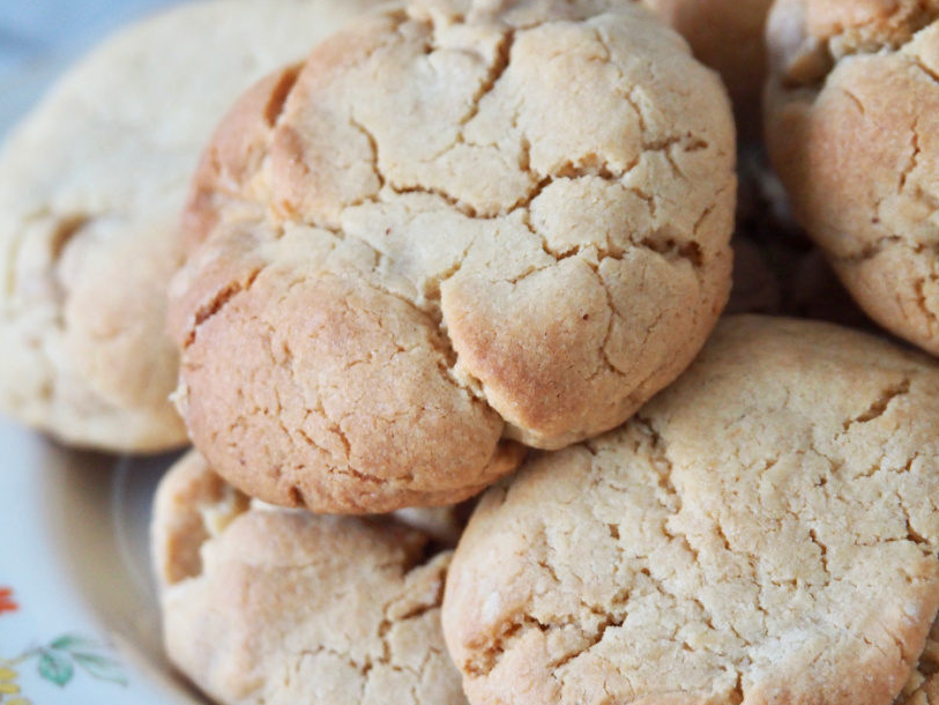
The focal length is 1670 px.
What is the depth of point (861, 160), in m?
0.177
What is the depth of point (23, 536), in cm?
22.1
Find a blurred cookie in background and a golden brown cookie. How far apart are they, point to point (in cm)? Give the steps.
Blurred cookie in background: pixel (112, 215), depth ≈ 22.5 cm
Golden brown cookie: pixel (452, 244), depth ≈ 17.5 cm
Offset across the image ≈ 4.7 cm
Depth offset = 22.5 − 17.5 = 5.0 cm
Straight-line distance = √(offset across the image² + depth offset²) = √(4.7² + 5.0²) = 6.9 cm
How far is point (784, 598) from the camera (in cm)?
16.7
